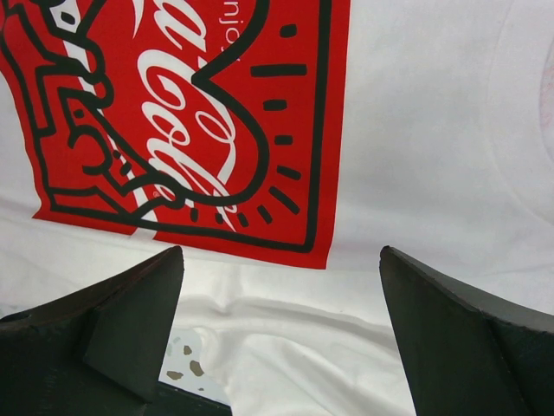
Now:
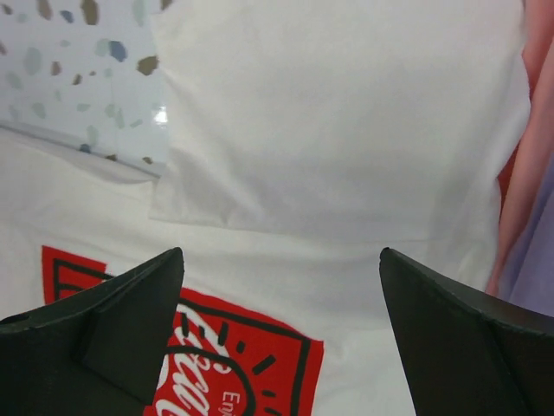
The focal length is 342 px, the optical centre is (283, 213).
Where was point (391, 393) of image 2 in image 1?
out of view
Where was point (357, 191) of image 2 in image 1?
out of view
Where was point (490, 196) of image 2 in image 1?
out of view
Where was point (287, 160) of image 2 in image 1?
out of view
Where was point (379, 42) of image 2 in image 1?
out of view
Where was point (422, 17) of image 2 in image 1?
out of view
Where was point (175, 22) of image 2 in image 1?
out of view
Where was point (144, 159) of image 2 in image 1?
out of view
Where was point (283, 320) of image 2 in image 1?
out of view
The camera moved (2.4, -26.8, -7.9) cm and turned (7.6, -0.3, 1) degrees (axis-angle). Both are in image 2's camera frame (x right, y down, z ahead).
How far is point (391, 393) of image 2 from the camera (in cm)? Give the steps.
In image 1: out of view, so can't triangulate
Estimated depth ≈ 23.5 cm
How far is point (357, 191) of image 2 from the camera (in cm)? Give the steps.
In image 1: out of view, so can't triangulate
Estimated depth ≈ 20.8 cm
